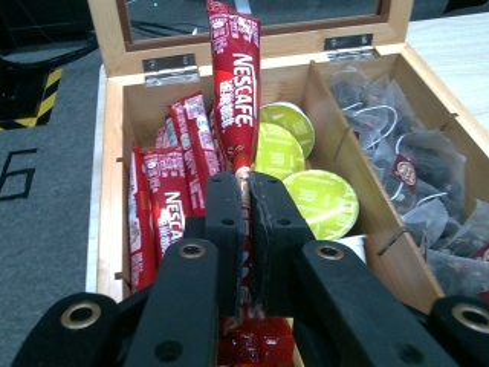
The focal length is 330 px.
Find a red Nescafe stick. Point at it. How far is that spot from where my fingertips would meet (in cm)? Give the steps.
Where the fingertips would meet: pixel (242, 205), depth ≈ 11.4 cm
Red Nescafe stick: pixel (237, 84), depth ≈ 12.6 cm
Forward = object depth − fingertip depth = 12.6 − 11.4 = 1.2 cm
Right of the fingertips ≈ -0.1 cm
Down from the fingertips ≈ -4.5 cm
Distance = √(forward² + right² + down²) = √(1.2² + (-0.1)² + (-4.5)²) = 4.7 cm
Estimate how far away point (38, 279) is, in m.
0.881
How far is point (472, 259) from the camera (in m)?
0.173
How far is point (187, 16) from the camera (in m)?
1.701
